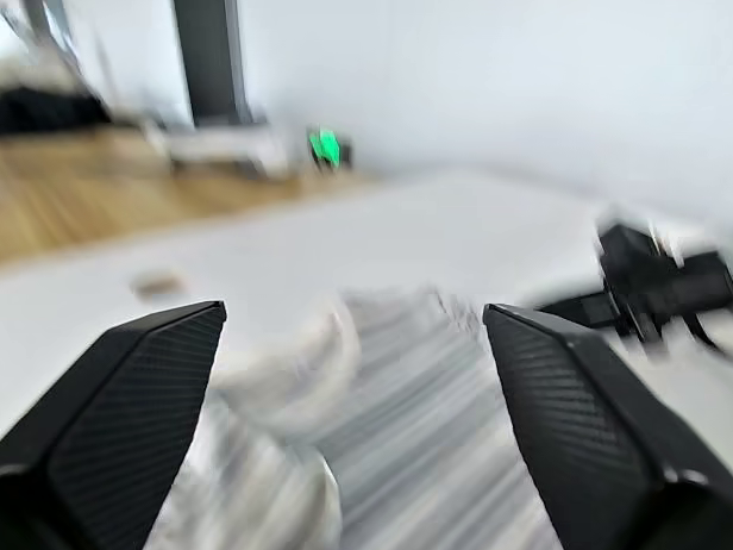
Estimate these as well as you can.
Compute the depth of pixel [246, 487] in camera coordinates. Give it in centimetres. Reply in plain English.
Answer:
Seen from the camera, pixel [246, 487] lies at a depth of 17.2 cm.
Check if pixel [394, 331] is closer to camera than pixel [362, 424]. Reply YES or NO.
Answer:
NO
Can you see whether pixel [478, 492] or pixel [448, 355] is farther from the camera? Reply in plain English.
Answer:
Of pixel [478, 492] and pixel [448, 355], the more remote from the camera is pixel [448, 355].
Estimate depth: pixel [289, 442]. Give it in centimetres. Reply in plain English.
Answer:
Pixel [289, 442] appears at a camera distance of 19.4 cm.
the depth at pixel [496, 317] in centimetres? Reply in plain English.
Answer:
The picture puts pixel [496, 317] at a depth of 9.4 cm.
